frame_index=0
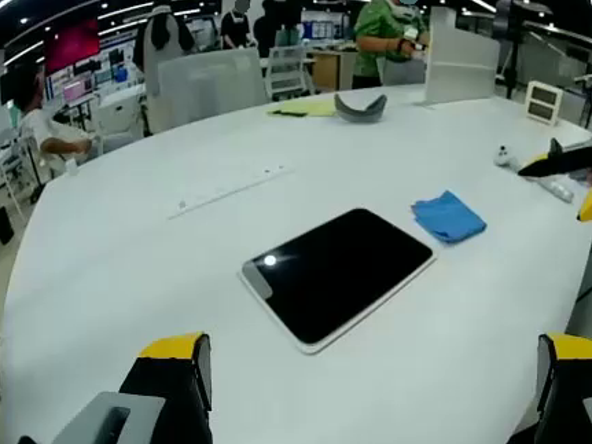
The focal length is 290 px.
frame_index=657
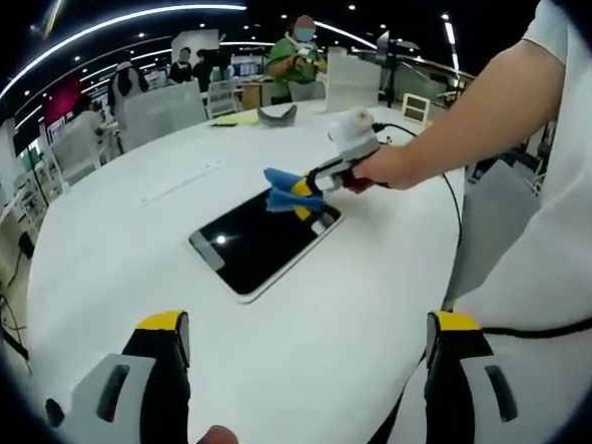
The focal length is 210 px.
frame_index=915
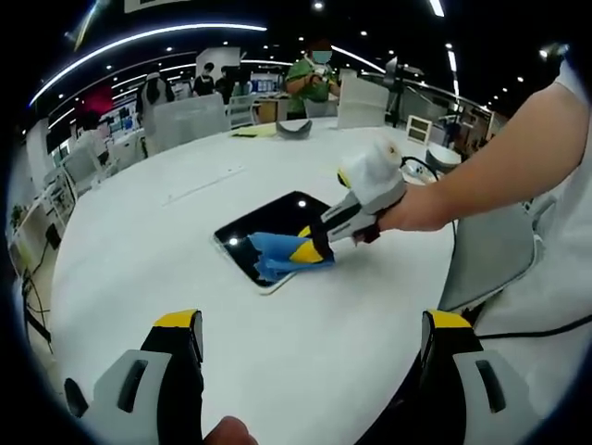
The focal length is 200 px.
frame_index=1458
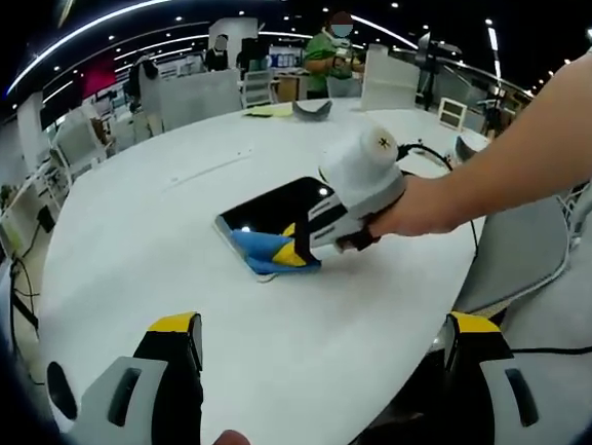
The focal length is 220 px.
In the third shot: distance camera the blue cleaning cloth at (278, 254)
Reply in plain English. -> The z-distance from the camera to the blue cleaning cloth at (278, 254) is 27.6 centimeters.
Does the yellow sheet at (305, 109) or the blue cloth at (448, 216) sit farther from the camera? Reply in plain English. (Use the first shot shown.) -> Seen from the camera, of the yellow sheet at (305, 109) and the blue cloth at (448, 216) the further one is the yellow sheet.
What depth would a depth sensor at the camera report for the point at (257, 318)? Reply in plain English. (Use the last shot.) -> The range from the camera to the point at (257, 318) is 24.4 centimeters.
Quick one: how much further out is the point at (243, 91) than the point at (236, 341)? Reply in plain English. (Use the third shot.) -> Seen from the camera, the point at (243, 91) lies further off than the point at (236, 341) by about 294.9 centimeters.
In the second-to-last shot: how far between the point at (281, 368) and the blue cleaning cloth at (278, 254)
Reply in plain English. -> From the point at (281, 368) to the blue cleaning cloth at (278, 254) it is 15.3 centimeters.
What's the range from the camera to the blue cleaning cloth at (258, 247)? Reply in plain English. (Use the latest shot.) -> The blue cleaning cloth at (258, 247) lies at roughly 27.8 centimeters from the camera.
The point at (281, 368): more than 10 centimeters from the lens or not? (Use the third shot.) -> yes
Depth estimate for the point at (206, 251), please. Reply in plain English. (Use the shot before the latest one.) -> The point at (206, 251) appears at a camera distance of 30.7 centimeters.
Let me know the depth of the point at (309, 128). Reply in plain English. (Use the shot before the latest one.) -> Seen from the camera, the point at (309, 128) lies at a depth of 85.6 centimeters.
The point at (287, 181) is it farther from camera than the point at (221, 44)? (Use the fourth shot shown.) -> no
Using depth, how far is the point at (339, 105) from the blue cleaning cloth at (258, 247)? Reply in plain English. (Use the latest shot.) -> The distance separating the point at (339, 105) and the blue cleaning cloth at (258, 247) is roughly 119.1 centimeters.
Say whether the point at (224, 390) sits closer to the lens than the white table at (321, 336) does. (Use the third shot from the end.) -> yes
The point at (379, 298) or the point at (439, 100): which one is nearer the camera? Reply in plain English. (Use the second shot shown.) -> Of the two, the point at (379, 298) and the point at (439, 100), the one nearest the camera is the point at (379, 298).
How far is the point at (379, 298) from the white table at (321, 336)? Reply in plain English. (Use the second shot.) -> Measured point to point, the point at (379, 298) and the white table at (321, 336) are 9.6 centimeters apart.
